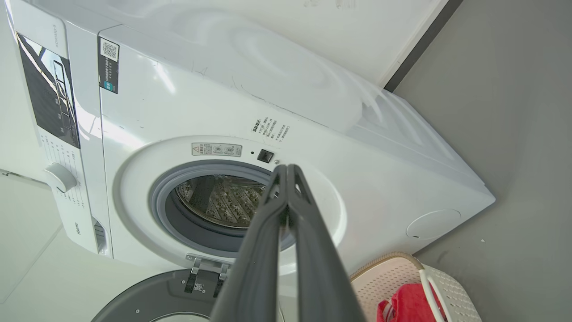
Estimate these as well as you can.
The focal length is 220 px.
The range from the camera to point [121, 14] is 29.3 centimeters.
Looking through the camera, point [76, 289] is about 96.5 centimeters away.
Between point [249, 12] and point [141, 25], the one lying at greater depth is point [249, 12].
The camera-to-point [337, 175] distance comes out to 37.4 centimeters.
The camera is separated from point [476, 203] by 43.1 centimeters.
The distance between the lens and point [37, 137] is 36.9 centimeters.
